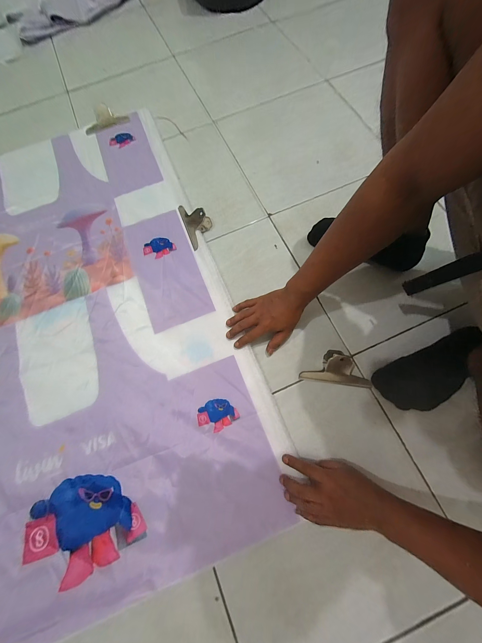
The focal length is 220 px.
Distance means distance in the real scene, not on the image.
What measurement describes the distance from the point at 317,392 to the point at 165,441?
0.315m

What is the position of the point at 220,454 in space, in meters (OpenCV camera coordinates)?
(-0.038, 0.250, 0.411)

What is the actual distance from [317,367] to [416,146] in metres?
0.362

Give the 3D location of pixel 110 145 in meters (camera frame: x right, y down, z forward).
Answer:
(-0.386, -0.520, 0.647)

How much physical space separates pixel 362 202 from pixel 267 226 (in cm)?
31.3

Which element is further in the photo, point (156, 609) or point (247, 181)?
point (247, 181)

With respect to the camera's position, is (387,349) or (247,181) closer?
(387,349)

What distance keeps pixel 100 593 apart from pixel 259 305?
21.38 inches

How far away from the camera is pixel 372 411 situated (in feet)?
1.392

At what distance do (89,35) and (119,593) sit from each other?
5.334 ft

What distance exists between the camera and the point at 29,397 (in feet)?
1.473

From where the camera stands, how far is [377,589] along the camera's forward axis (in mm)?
352

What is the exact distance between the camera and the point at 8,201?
0.597 metres

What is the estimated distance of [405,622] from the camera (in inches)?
13.42

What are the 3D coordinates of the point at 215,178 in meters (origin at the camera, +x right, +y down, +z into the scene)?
(-0.070, -0.393, 0.604)

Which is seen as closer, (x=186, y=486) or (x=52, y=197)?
(x=186, y=486)

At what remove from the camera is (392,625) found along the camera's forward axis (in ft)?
1.112

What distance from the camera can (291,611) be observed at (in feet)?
1.157

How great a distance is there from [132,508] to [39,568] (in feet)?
0.551

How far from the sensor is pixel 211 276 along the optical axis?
20.38 inches

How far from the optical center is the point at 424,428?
0.414 metres
